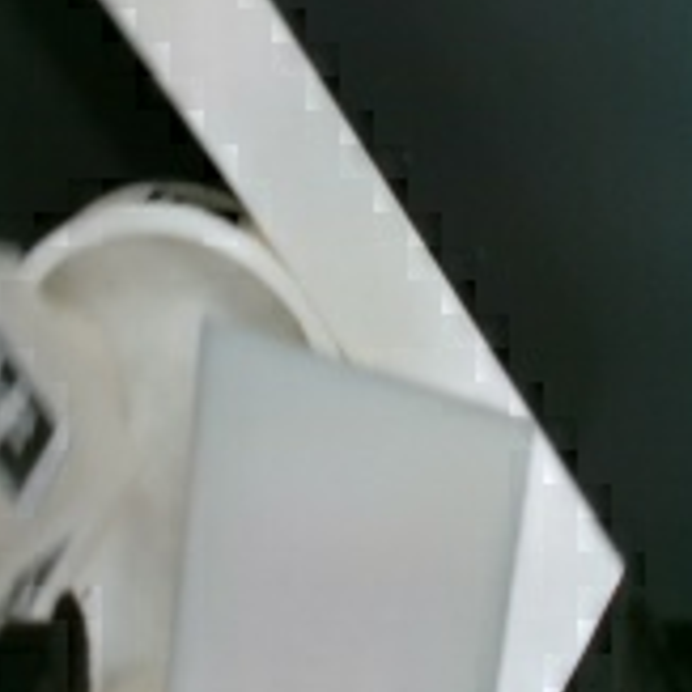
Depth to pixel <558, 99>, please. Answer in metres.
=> 0.165
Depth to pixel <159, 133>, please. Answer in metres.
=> 0.155
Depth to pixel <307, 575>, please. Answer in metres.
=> 0.073
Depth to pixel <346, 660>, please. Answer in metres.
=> 0.074
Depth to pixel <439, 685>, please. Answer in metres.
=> 0.075
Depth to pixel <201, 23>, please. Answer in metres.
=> 0.124
